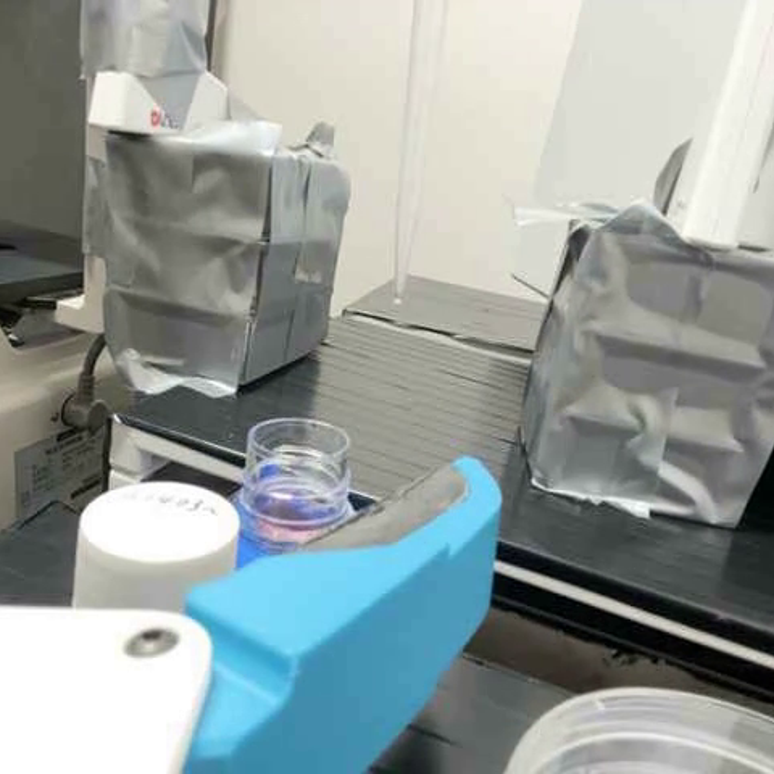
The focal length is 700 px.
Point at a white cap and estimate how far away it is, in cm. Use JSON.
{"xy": [158, 539], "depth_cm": 17.3}
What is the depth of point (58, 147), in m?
1.119
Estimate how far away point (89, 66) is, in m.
0.332
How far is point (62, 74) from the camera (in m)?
1.088
